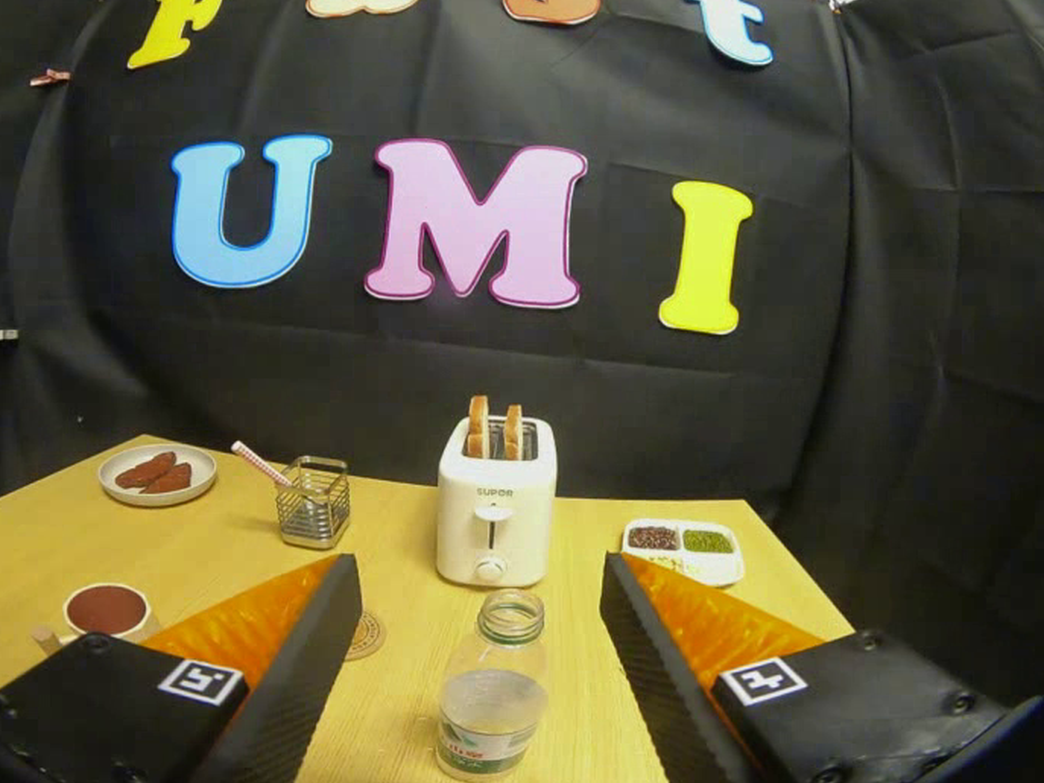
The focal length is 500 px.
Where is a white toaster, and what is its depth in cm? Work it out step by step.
Position in the image: (493, 491)
Edges: (437, 500), (551, 502)
Size in the image = √((551 − 437)² + (502 − 500)²) = 114 px
Actual size ≈ 11.2 cm
Depth = focal length × actual size / size in the image = 500 × 11.2 / 114 = 49.1 cm
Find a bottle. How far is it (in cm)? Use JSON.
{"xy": [493, 686], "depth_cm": 19.6}
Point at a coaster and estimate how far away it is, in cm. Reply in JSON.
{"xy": [371, 636], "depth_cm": 38.0}
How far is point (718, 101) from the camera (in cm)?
72.9
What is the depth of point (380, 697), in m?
0.305
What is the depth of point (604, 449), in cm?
81.2
